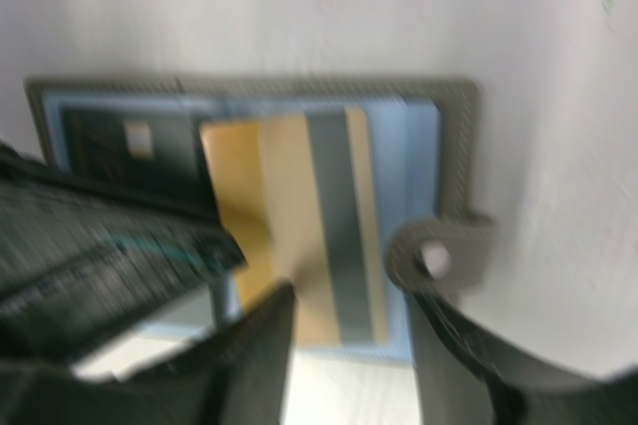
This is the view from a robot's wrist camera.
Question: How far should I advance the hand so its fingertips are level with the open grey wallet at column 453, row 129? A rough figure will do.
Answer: 3 centimeters

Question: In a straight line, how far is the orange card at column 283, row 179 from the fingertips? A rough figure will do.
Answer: 4 centimeters

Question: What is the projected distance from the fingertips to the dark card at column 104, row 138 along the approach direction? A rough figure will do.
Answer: 4 centimeters

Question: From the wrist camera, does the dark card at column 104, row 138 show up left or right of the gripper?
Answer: left

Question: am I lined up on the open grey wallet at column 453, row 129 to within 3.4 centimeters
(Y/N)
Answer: N

